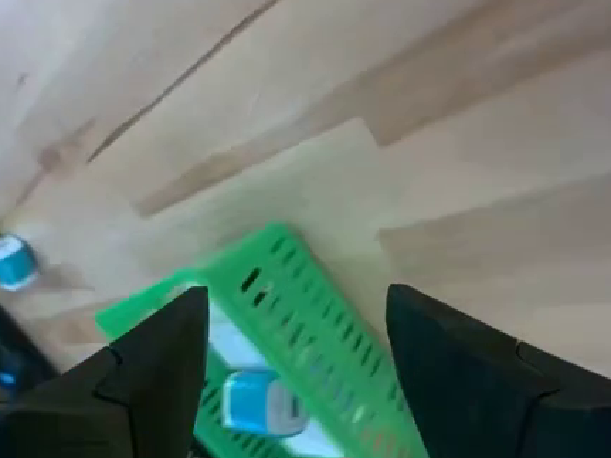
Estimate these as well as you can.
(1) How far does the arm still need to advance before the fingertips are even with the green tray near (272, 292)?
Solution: Looking down the gripper's axis, the fingertips are behind the green tray by 5.9cm.
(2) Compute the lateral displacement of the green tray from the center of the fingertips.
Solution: Lining my fingers up with the green tray takes a sideways move of 0.7cm to the left.
